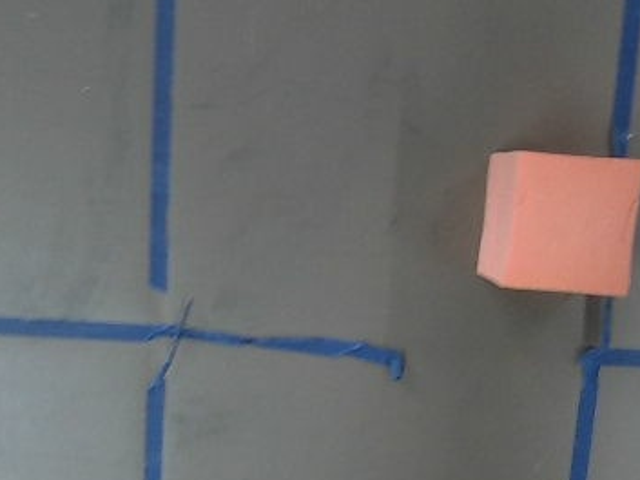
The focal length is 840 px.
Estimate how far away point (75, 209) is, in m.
0.441
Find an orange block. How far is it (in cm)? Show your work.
Position in the image: (561, 211)
Edges: (485, 216), (633, 228)
Size in pixels = sqrt((633 - 485)^2 + (228 - 216)^2) = 148 px
Real size ≈ 7.2 cm
Distance from the camera = focal length * real size / size in pixels = 840 * 7.2 / 148 = 40.9 cm
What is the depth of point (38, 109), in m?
0.431
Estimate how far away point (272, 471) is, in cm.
46.9
